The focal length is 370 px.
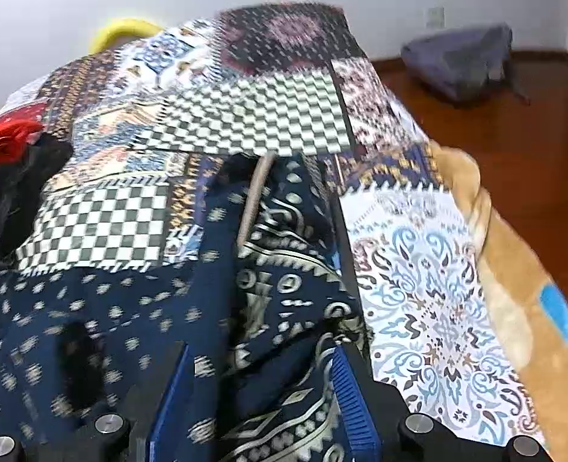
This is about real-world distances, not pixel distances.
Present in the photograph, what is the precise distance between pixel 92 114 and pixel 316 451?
23.75 inches

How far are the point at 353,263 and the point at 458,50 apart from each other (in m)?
1.281

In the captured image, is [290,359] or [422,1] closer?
[290,359]

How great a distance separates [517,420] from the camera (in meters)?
0.154

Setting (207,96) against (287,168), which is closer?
(287,168)

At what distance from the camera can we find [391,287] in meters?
0.213

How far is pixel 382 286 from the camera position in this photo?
8.43 inches

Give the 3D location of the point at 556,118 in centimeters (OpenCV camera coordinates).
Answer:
(110.6, -47.5, 116.0)

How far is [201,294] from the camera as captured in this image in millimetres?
194

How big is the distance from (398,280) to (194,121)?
37.7cm

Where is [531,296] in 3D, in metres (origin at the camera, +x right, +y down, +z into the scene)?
(0.183, 0.044, 0.226)

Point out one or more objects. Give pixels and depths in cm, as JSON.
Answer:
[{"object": "bedspread", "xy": [428, 309], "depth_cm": 20.4}, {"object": "tan blanket", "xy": [512, 297], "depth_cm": 22.9}]

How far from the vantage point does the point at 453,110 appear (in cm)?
125.1

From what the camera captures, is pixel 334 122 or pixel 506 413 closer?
pixel 506 413

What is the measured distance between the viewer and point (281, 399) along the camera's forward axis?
165mm

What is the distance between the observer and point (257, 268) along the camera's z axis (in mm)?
208

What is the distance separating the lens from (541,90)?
128.5 centimetres

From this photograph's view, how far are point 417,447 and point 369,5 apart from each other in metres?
1.567
